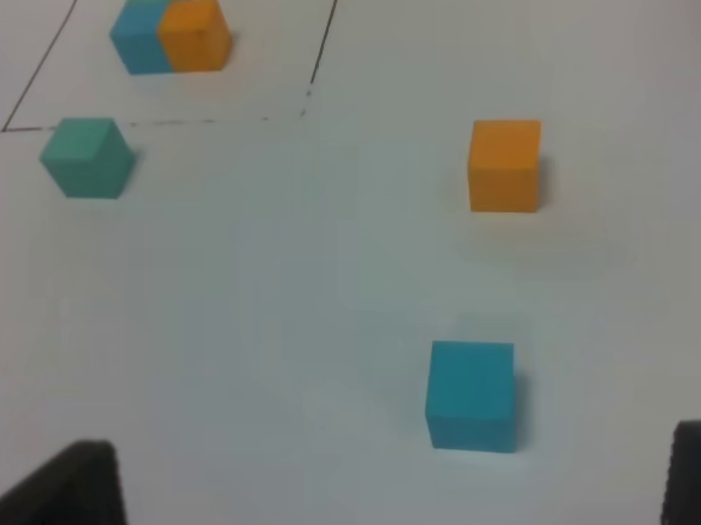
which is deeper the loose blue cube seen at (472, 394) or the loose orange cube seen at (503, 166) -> the loose orange cube
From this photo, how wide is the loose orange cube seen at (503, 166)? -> approximately 4.1 cm
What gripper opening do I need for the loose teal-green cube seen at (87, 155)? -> approximately 6.6 cm
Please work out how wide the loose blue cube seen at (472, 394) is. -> approximately 4.2 cm
